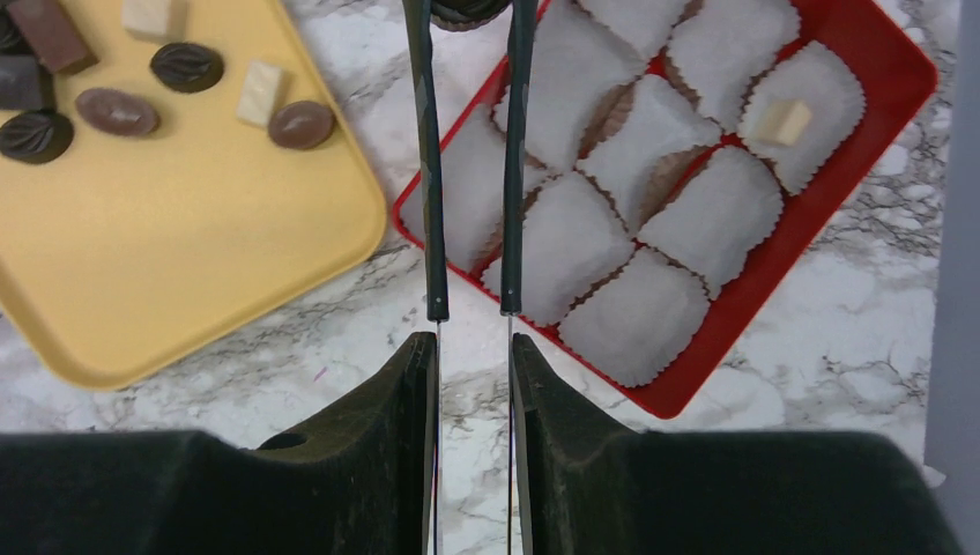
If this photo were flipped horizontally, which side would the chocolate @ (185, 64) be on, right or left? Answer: right
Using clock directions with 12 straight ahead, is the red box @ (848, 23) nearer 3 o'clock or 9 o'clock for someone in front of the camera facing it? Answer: 9 o'clock
